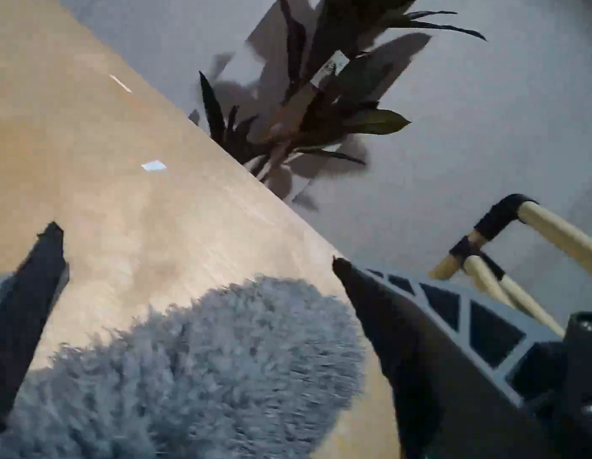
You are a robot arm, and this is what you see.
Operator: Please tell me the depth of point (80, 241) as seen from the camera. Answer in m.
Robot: 0.3 m
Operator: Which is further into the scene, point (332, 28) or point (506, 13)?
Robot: point (506, 13)
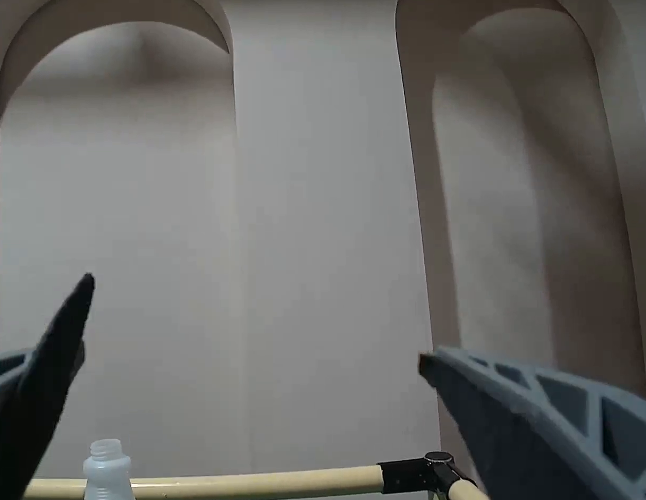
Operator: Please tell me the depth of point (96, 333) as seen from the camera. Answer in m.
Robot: 1.5 m
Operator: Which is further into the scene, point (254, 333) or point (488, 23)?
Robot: point (488, 23)
